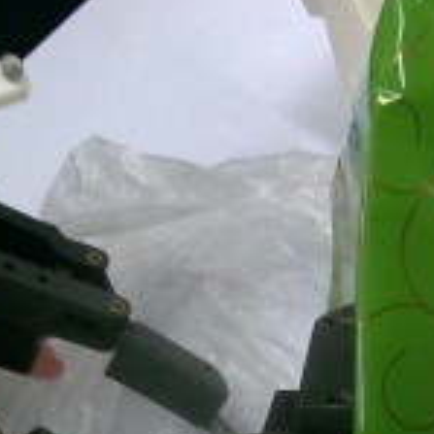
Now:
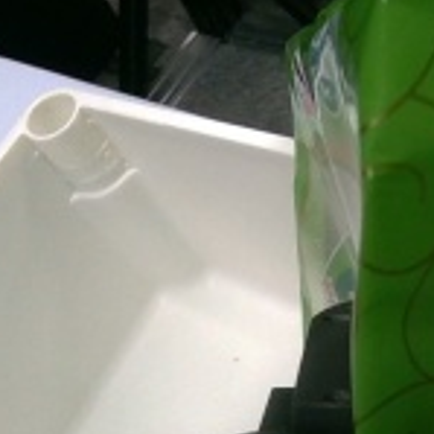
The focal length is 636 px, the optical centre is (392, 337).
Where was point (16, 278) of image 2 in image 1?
out of view
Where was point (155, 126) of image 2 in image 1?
out of view
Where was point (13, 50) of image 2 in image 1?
out of view
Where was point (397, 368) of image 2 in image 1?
moved
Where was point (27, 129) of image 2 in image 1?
out of view
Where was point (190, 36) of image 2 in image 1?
out of view
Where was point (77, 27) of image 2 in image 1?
out of view
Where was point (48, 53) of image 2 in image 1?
out of view
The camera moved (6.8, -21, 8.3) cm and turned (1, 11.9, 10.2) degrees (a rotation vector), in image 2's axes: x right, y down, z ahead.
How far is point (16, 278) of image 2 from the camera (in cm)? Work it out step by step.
Match in image 1: out of view, so can't triangulate
Depth ~ 18.9 cm
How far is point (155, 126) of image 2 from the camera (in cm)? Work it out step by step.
Match in image 1: out of view, so can't triangulate
Depth ~ 17.3 cm
